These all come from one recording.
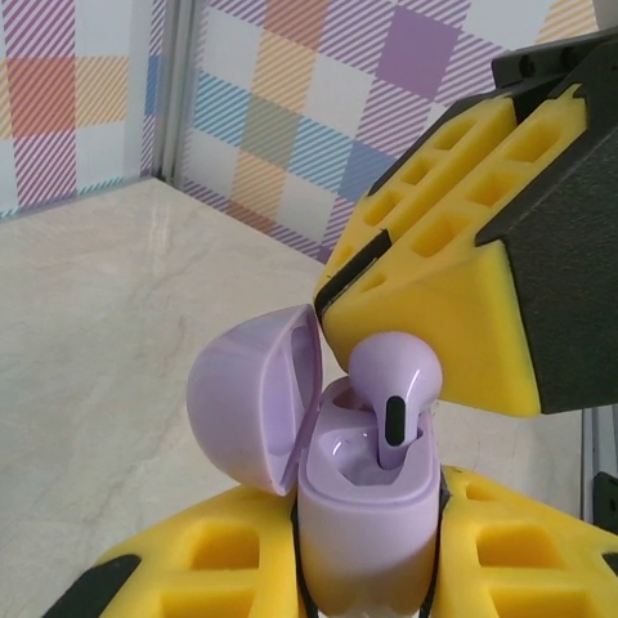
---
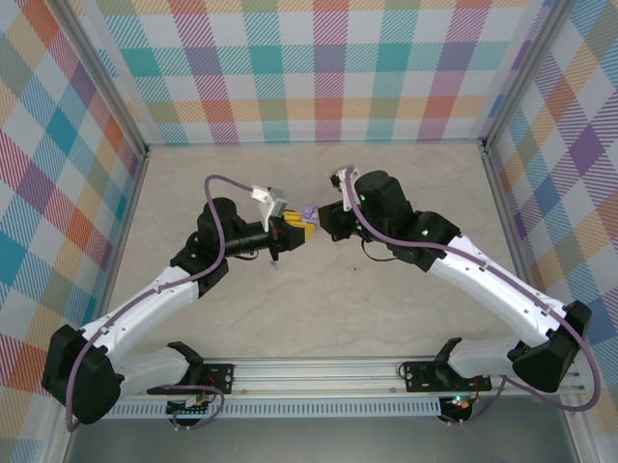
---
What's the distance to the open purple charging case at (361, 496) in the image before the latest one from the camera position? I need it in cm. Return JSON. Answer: {"estimate_cm": 6.4}
